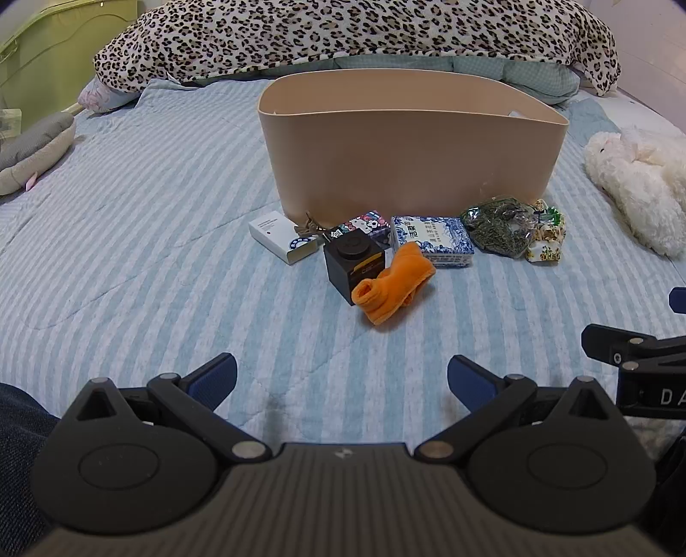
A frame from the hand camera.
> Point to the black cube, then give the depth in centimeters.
(355, 266), 20.9 centimetres
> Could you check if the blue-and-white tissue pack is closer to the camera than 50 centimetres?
yes
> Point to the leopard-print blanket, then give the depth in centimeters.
(343, 38), 60.3 centimetres
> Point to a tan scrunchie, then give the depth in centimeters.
No tan scrunchie in view, so I can't say.
